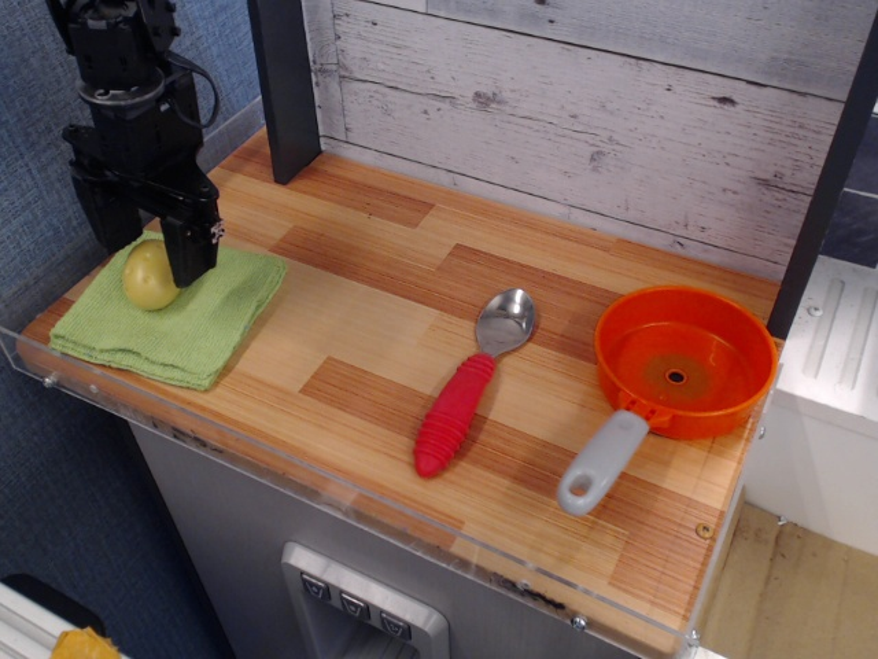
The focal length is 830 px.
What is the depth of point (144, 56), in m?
0.39
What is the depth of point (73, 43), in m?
0.38
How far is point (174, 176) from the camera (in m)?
0.42
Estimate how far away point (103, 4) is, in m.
0.38
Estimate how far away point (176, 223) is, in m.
0.42
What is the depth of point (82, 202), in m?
0.45
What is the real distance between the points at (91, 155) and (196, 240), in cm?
7.0
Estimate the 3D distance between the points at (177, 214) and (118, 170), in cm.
3.7
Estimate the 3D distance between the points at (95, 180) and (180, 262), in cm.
6.5
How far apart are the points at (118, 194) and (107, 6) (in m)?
0.10
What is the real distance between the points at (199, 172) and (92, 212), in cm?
7.5
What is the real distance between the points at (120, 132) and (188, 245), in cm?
6.3
